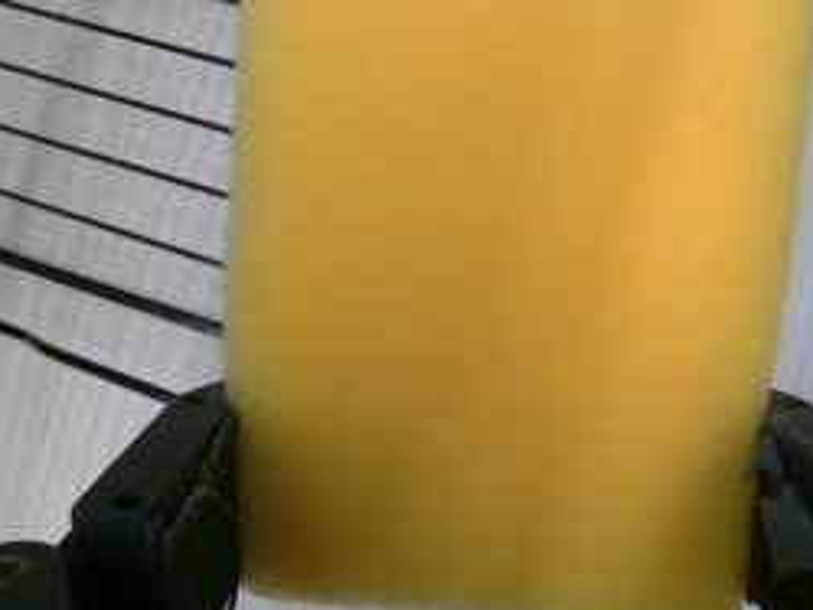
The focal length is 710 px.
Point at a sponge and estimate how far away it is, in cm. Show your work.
Position in the image: (517, 164)
Edge pixels: (231, 291), (775, 319)
Size in pixels = sqrt((775 - 231)^2 + (319 - 291)^2) = 545 px
Real size: about 6.7 cm
Distance from the camera = focal length * real size / size in pixels = 710 * 6.7 / 545 = 8.7 cm
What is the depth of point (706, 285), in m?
0.08
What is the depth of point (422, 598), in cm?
9.2
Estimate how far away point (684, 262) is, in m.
0.08
